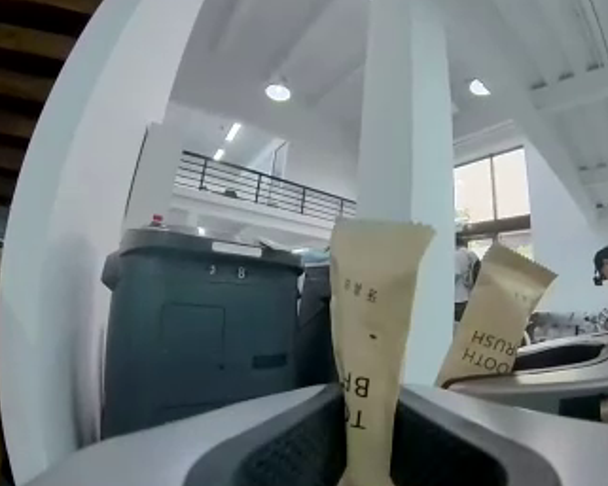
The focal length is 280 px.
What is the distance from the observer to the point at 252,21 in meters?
3.86

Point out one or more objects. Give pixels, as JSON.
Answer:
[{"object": "tan paper toothbrush packet", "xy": [377, 324]}]

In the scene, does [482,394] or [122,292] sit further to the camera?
[122,292]

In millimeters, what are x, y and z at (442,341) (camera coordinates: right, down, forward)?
(361, 267, 680)

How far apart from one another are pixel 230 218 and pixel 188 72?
2863mm

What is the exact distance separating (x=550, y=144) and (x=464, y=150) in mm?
3888

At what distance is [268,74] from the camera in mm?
5029

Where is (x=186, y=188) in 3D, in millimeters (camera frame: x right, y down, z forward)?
(-2219, -1019, 5308)

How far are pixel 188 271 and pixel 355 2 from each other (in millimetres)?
4350

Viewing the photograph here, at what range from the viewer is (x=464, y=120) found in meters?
4.90

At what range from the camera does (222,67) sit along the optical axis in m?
4.83

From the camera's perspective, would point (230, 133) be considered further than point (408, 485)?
Yes

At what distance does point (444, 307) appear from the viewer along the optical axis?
27.29 inches

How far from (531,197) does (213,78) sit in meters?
6.53

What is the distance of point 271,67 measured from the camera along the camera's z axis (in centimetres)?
483.2

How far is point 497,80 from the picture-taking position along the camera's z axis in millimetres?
1453

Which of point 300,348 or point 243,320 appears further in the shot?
point 300,348

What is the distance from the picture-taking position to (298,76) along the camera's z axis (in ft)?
16.41
